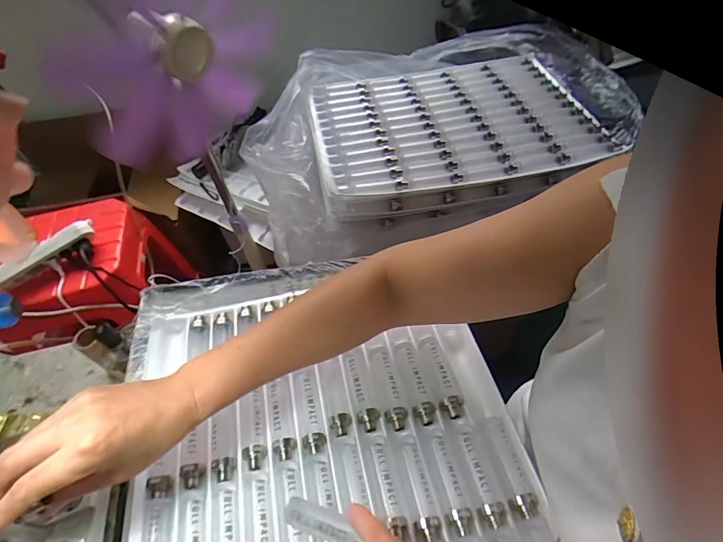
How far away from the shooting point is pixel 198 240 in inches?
47.25

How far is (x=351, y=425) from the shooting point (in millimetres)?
392

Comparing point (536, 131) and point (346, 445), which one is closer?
point (346, 445)

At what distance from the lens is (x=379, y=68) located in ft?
2.682

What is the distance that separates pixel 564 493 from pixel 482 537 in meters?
0.090

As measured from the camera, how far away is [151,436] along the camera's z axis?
288 mm

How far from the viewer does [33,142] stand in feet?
4.179

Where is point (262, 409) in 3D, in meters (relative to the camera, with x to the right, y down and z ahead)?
(-0.096, 0.133, 0.396)

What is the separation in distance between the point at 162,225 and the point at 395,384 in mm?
955

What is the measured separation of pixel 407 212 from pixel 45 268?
2.452 ft

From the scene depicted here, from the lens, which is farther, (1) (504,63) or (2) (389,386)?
(1) (504,63)

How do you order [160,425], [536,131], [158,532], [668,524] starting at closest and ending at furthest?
[668,524], [160,425], [158,532], [536,131]

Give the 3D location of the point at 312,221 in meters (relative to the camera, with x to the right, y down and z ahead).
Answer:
(-0.075, -0.075, 0.620)

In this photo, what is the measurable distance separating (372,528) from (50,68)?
1.424 metres

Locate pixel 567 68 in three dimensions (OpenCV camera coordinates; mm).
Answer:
(400, -393, 796)

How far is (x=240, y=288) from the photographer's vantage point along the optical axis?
0.532 m

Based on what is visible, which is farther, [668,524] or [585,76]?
[585,76]

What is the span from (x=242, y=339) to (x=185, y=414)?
2.67 inches

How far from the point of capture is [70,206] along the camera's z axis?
0.973 metres

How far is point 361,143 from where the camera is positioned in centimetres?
66.6

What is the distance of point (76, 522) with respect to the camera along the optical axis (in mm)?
309

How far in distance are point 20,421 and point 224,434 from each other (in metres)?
0.320

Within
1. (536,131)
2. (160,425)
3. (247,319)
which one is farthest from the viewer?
(536,131)
